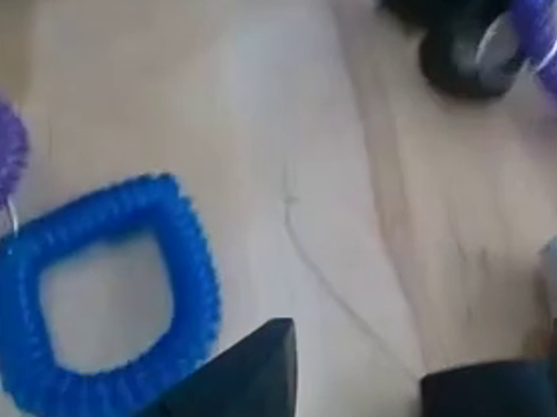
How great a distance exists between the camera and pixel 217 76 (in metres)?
0.182

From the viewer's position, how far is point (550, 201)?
0.171 metres

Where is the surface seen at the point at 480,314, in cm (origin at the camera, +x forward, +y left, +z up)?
(15.2, -5.0, -2.6)

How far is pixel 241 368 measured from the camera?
8.4 centimetres

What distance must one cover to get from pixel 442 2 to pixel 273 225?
8.9cm

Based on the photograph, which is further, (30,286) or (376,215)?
(376,215)

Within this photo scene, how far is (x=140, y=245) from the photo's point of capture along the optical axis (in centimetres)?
15.4

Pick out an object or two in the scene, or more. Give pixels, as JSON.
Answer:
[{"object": "blue coil band", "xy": [96, 320]}]

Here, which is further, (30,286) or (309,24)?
(309,24)

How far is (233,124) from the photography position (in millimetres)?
174

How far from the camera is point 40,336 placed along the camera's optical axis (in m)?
0.136

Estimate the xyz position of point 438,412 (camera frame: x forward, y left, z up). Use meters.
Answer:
(0.130, -0.033, -0.042)

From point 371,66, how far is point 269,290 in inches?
3.04

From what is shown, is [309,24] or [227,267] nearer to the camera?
[227,267]

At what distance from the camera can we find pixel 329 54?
0.190 meters

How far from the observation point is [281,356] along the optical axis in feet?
0.293

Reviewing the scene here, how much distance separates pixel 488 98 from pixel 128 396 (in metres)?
0.124
